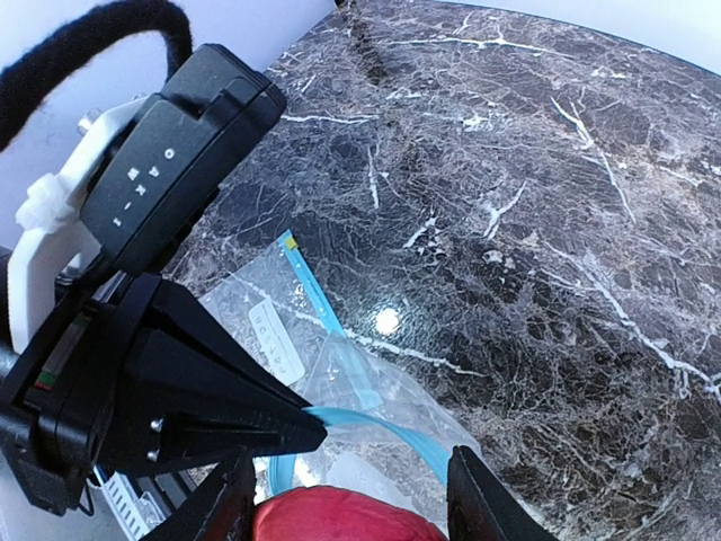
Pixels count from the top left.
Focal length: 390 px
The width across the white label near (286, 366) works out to 0.03 m.
